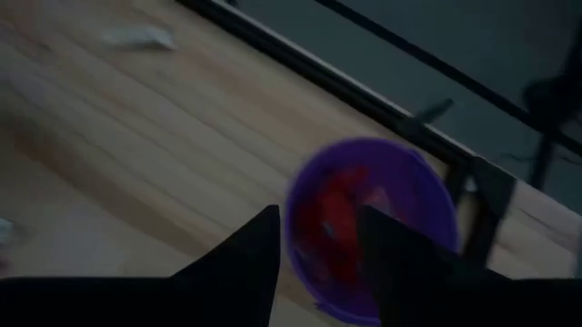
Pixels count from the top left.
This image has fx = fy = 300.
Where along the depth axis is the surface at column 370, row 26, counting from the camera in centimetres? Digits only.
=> 152
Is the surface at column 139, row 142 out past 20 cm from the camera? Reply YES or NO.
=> YES.
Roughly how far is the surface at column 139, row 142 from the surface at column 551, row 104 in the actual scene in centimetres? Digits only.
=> 184
